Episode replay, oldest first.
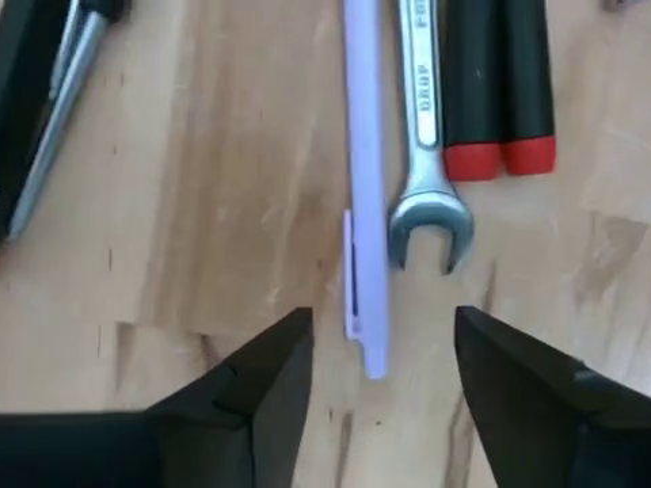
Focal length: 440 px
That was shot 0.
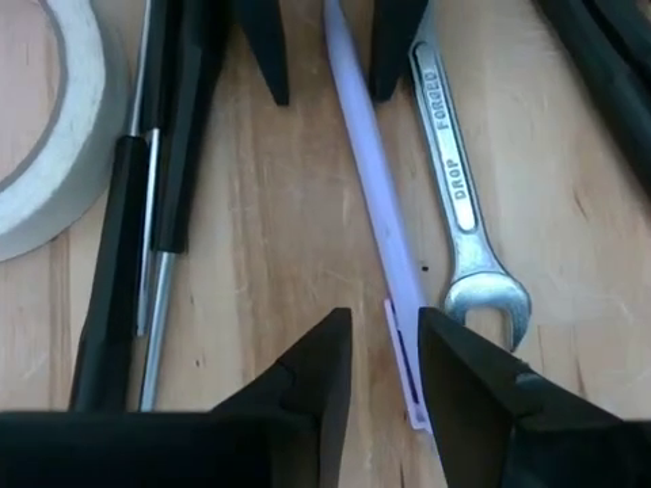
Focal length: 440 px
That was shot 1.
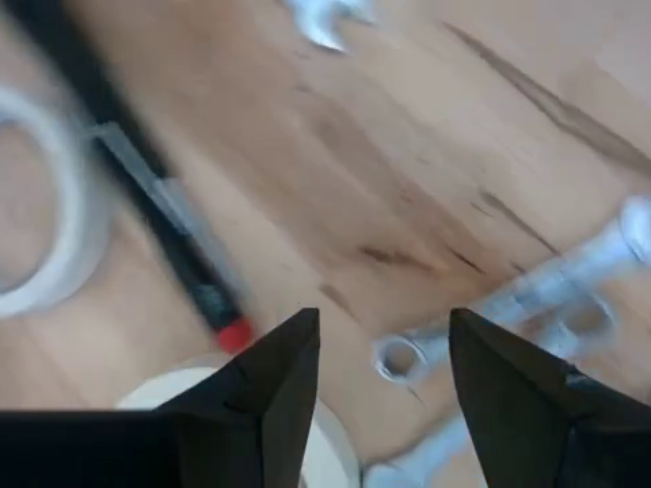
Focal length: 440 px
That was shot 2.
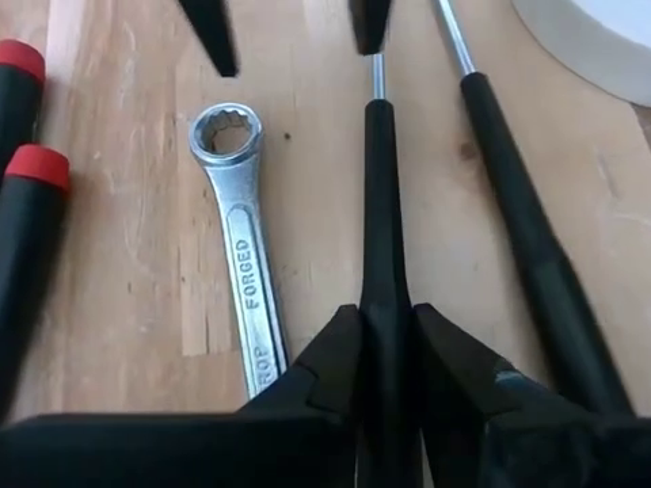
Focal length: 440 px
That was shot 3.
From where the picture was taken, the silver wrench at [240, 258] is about 9.1 cm away.
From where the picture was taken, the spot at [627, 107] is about 9.7 cm away.
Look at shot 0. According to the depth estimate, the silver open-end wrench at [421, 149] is 12.2 cm from the camera.
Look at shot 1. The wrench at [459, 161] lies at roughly 13.2 cm from the camera.
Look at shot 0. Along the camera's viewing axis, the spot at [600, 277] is 14.1 cm out.
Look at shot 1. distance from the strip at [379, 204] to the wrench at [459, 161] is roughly 2.8 cm
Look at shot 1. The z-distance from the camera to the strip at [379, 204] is 13.0 cm.
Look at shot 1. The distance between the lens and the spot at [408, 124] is 13.7 cm.
